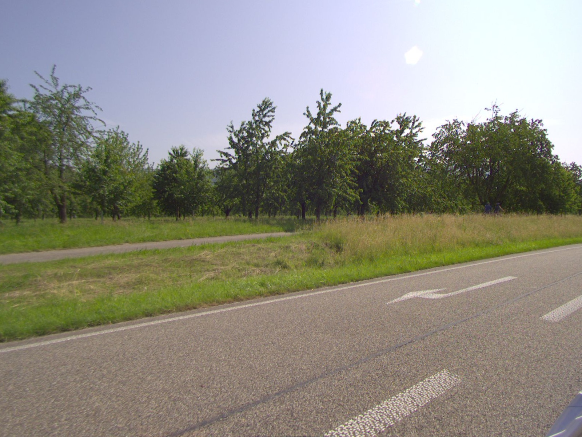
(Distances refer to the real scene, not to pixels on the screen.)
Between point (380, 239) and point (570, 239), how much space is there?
15674mm

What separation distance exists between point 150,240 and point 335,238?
7.27 metres

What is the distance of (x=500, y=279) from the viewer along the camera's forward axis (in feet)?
28.0

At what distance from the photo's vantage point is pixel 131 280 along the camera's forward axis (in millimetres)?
8102

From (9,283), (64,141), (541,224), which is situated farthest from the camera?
(541,224)

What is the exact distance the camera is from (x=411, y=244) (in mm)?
13809

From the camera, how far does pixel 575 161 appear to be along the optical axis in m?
61.2

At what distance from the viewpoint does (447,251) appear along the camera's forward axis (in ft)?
48.3

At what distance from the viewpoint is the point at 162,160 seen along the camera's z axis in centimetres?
3388

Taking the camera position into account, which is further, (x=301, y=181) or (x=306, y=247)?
(x=301, y=181)

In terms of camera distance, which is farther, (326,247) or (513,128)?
(513,128)

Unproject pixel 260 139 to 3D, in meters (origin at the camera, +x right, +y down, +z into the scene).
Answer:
(-2.49, -6.12, 29.21)

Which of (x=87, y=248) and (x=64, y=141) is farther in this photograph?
(x=64, y=141)

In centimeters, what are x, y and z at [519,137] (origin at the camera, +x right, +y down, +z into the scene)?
(2067, -701, 3207)

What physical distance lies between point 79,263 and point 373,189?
20.4 metres

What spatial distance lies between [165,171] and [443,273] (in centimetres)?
2722

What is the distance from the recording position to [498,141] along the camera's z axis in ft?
109

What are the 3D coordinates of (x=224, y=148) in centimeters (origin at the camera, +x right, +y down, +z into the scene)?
(-530, -540, 2889)

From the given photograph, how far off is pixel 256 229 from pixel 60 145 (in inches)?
597

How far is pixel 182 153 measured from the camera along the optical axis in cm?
3250

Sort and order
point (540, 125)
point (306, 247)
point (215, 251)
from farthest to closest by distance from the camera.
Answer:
point (540, 125), point (306, 247), point (215, 251)

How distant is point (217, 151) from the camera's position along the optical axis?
28.6 m

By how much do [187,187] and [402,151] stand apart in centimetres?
1701
